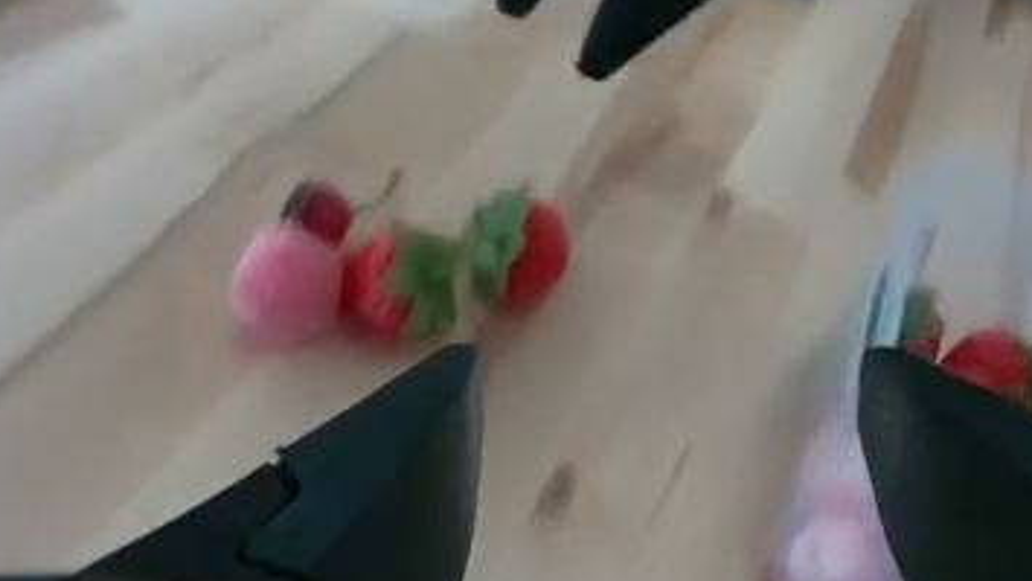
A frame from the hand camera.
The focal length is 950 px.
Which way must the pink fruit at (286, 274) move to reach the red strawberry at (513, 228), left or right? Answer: right
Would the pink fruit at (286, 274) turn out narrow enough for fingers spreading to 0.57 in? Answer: No
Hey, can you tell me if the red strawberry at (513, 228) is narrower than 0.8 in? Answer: No
